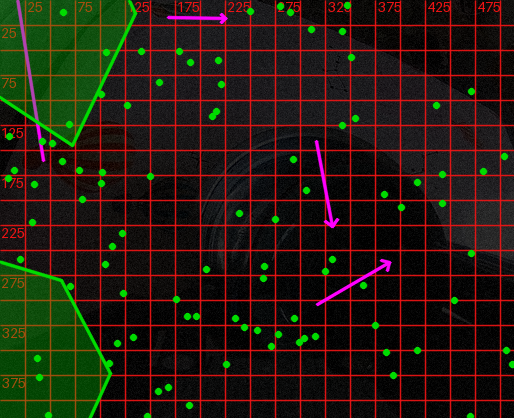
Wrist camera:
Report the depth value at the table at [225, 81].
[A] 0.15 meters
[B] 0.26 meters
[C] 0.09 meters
[B] 0.26 meters
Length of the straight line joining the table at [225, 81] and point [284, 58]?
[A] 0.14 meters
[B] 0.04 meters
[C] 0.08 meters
[C] 0.08 meters
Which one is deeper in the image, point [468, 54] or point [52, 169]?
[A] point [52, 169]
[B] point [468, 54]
[B] point [468, 54]
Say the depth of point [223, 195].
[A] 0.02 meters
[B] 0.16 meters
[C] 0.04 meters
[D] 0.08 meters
[B] 0.16 meters
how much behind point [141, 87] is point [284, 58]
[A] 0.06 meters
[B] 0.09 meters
[A] 0.06 meters
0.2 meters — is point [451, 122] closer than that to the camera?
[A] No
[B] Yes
[A] No
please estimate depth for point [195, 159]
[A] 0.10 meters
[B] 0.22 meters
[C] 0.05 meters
[B] 0.22 meters
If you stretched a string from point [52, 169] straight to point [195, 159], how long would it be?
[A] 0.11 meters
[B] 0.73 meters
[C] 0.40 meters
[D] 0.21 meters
[A] 0.11 meters
